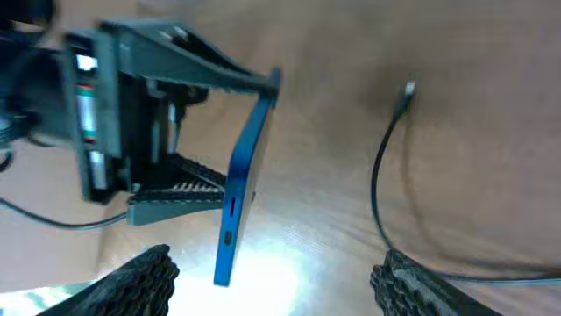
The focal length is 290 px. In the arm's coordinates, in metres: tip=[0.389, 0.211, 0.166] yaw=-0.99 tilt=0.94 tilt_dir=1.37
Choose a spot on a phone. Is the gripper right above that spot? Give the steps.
Phone: at (246, 188)
Going straight down, the gripper lands at: (435, 232)
Gap right in the picture: about -0.020 m
Gap up in the picture: about 0.025 m
Picture right, in the arm's axes = (cos(yaw), sin(yaw)) = (cos(-0.99), sin(-0.99)) = (0.549, -0.836)
Picture up, in the arm's axes = (-sin(yaw), cos(yaw)) = (0.836, 0.549)
Move = gap right * picture right + gap up * picture up = -0.020 * (0.549, -0.836) + 0.025 * (0.836, 0.549) = (0.010, 0.030) m
New position = tip + move = (0.389, 0.211) + (0.010, 0.030) = (0.399, 0.241) m
Distance to move = sqrt(0.010^2 + 0.030^2) = 0.032 m
Lined up (within 0.02 m)? 0.032 >= 0.02, so no
